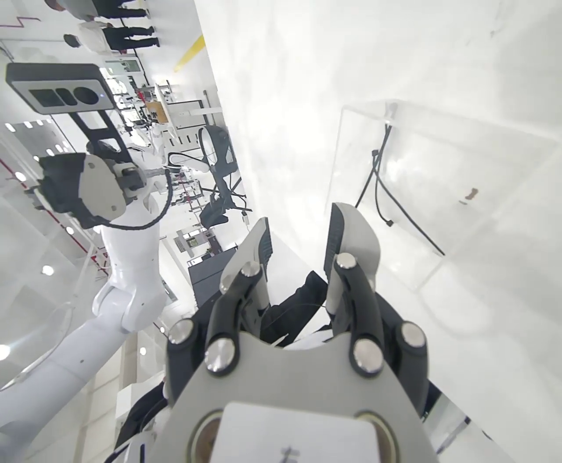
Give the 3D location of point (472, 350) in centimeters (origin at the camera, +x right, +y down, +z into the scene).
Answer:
(13.3, 10.2, 14.9)

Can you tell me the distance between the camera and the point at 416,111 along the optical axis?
0.402 ft

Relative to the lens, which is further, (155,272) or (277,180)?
(155,272)

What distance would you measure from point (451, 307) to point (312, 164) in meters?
0.188

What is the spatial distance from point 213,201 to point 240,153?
231.1 cm

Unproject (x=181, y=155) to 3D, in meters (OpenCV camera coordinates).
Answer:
(-1.640, -0.859, 2.735)

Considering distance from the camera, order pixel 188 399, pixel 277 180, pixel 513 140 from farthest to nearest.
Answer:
pixel 277 180 > pixel 513 140 > pixel 188 399

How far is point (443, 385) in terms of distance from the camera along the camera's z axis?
0.607 feet

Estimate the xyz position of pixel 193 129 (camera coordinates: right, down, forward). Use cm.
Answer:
(-168.3, -140.8, 315.1)

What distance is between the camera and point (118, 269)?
0.389 meters

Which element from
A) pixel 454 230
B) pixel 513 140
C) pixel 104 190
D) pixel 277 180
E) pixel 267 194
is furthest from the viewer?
pixel 267 194

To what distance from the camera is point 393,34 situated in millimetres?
119

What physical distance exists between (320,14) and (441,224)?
0.187 meters

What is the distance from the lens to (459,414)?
18.1 centimetres

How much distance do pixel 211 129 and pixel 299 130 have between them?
9.232 feet

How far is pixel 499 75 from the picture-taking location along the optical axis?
3.51 inches

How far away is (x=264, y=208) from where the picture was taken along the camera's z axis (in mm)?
443

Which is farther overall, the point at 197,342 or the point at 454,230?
the point at 454,230

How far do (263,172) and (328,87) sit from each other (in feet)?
0.742

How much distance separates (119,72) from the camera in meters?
4.699

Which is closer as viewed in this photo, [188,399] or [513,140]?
[188,399]

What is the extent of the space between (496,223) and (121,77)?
7.208m

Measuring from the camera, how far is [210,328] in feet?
0.214
